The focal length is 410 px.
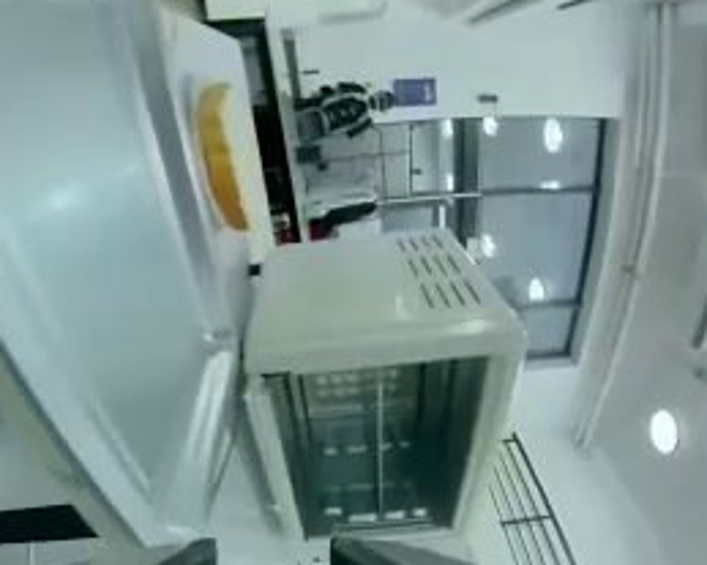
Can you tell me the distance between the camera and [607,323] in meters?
5.29

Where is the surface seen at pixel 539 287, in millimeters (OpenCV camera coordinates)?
(2419, 30, 5353)

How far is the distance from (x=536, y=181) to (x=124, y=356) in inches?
205.90

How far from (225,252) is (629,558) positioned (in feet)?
19.62

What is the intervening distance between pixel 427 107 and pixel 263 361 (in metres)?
4.30

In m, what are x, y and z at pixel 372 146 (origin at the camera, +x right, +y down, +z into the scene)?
(0.211, -1.376, 4.195)

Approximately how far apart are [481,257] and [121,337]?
519.8 centimetres

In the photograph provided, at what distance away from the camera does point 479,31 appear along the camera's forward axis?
385.4cm

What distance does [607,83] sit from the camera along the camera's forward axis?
13.588 ft

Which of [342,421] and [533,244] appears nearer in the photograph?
[342,421]

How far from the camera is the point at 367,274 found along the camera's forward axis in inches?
17.79

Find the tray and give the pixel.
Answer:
[45, 197]

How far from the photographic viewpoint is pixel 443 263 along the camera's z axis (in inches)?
18.10

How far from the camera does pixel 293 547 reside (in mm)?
478

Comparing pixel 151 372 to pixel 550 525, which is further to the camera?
pixel 550 525

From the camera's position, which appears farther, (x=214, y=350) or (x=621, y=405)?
(x=621, y=405)

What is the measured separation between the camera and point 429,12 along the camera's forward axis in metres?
3.74

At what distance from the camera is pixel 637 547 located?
13.454 ft
